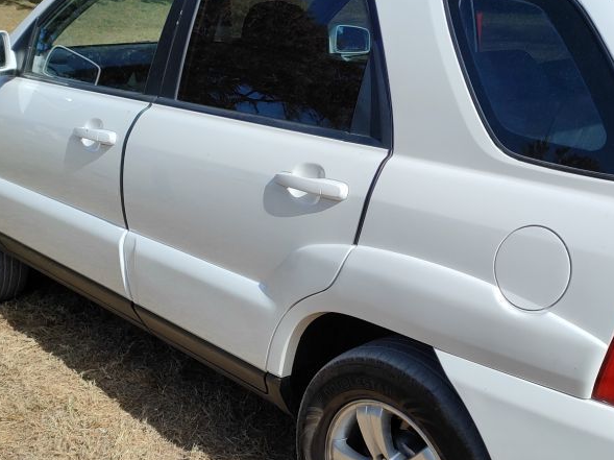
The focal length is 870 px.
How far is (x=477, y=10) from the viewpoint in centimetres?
220

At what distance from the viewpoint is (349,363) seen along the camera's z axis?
7.82ft

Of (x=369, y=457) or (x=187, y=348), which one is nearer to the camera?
(x=369, y=457)

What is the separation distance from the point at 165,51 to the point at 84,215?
2.46ft

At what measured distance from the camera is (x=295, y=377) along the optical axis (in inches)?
109

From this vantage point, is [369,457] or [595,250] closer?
[595,250]

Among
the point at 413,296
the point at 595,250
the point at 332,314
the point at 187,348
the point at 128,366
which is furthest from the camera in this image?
the point at 128,366

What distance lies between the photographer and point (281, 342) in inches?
104

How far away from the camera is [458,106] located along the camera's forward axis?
2170 mm

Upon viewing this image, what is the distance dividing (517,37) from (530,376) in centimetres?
83

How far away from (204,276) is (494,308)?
1184mm

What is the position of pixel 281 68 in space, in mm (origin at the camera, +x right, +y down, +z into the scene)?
(-76, -506, 2742)

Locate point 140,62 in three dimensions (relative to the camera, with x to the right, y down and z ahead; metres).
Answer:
(-0.62, -0.63, 3.34)

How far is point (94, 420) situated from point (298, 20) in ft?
6.14

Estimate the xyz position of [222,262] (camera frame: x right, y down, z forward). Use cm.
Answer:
(-27, 10, 283)

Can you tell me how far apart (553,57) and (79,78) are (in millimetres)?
2202

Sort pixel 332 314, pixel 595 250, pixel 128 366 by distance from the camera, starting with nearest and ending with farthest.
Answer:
pixel 595 250 → pixel 332 314 → pixel 128 366

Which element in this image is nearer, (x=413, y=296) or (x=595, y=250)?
(x=595, y=250)

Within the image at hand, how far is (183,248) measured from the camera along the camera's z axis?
9.80 ft

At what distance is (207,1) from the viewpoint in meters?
3.02

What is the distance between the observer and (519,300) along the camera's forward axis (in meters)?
1.95

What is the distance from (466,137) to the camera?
2147mm

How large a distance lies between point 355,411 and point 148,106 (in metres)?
1.36
